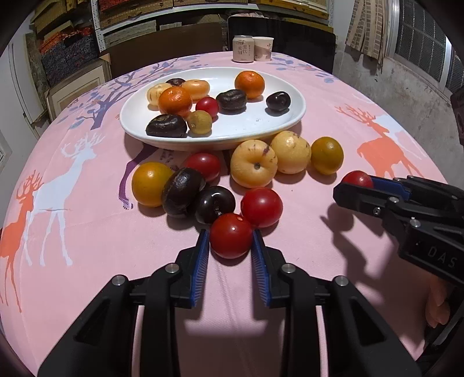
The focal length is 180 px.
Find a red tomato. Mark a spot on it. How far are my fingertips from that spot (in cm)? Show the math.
Where the fingertips would meet: pixel (229, 237), depth ~ 13.1 cm
Red tomato: pixel (231, 233), depth ~ 10.7 cm
Forward = object depth - fingertip depth = 10.7 - 13.1 = -2.4 cm
Right of the fingertips ~ 0.1 cm
Down from the fingertips ~ -0.9 cm
Straight-line distance = sqrt(forward**2 + right**2 + down**2) = sqrt((-2.4)**2 + 0.1**2 + (-0.9)**2) = 2.6 cm
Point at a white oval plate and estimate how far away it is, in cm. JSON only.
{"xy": [253, 123], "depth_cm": 20.4}
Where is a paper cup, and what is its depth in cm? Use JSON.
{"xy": [263, 43], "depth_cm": 39.2}
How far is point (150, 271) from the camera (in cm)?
11.3
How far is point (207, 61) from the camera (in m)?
0.444
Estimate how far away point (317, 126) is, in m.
0.220
